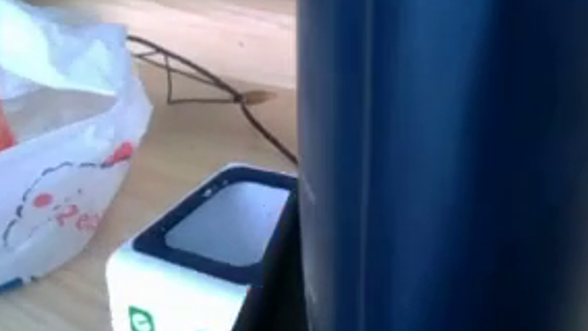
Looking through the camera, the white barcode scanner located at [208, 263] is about 33.2cm away.
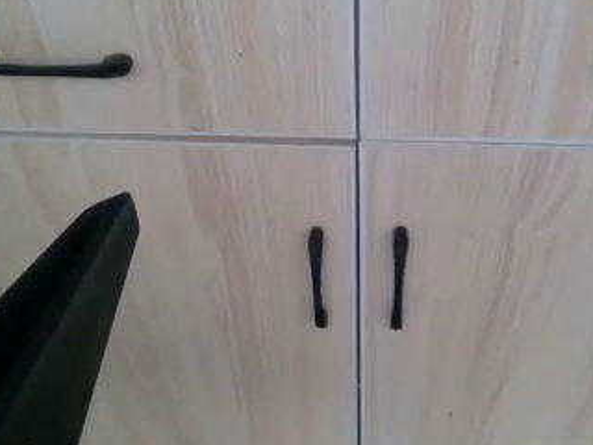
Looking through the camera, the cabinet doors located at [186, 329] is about 65.0cm away.
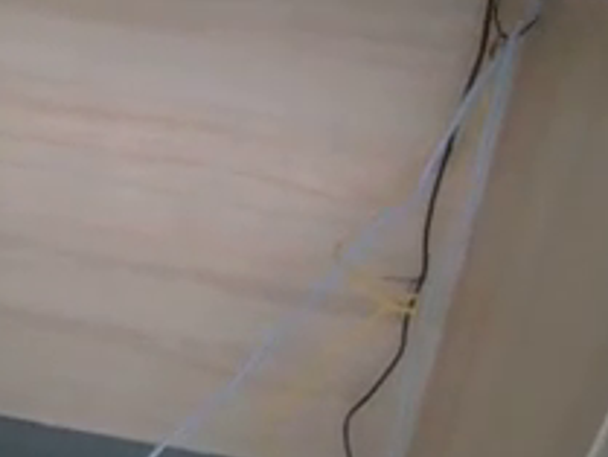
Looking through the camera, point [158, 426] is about 122.9cm away.
